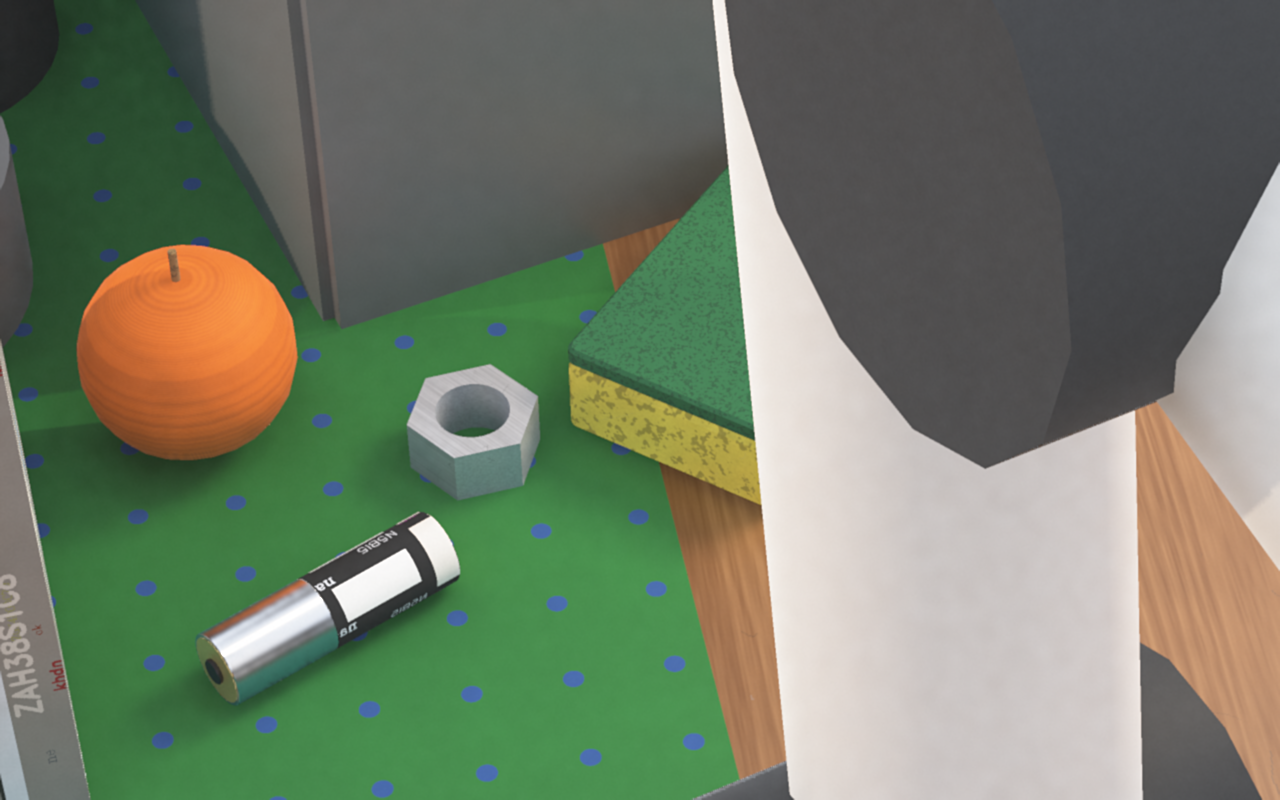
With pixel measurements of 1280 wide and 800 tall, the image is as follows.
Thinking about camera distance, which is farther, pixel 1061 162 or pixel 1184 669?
pixel 1184 669

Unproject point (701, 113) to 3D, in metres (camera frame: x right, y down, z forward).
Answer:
(0.018, -0.083, 1.039)

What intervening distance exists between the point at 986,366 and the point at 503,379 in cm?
52.7

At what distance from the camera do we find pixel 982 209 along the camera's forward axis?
457 millimetres

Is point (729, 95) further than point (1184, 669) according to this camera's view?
No

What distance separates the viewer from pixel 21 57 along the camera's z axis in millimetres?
1099

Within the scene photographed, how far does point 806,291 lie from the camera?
63.4 cm

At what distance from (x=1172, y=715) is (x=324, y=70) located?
335 millimetres

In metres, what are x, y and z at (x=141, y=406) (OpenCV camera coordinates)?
(-0.133, 0.002, 0.964)

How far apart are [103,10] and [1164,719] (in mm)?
521

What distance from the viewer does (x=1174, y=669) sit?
0.75 meters

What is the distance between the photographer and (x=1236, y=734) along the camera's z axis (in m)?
0.92

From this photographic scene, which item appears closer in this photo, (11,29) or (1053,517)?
(1053,517)

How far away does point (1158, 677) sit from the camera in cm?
74.9

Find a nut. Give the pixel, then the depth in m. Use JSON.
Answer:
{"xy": [471, 409], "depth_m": 0.999}

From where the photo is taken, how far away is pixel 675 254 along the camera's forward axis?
39.64 inches

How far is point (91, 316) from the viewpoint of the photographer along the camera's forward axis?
973 mm

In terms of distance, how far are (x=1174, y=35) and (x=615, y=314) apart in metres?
0.56
